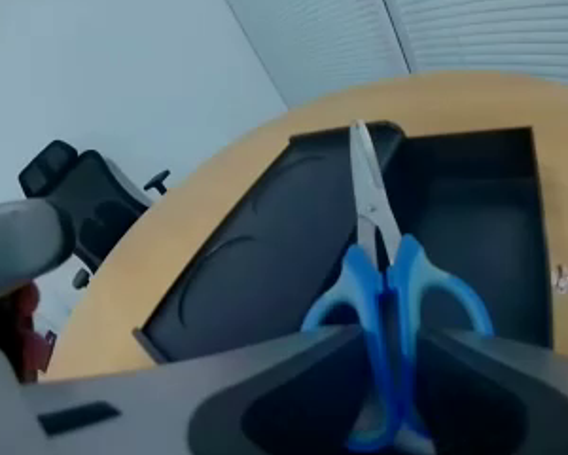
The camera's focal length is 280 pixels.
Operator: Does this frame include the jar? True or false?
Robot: false
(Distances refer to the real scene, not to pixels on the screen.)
Operator: Could you work out the distance between point <142, 50> and point <273, 40>?
Robot: ~2.5 feet
Operator: Give a pixel on a black container, and its distance along the optical axis in feet.
Robot: <495, 211>, 0.6 feet
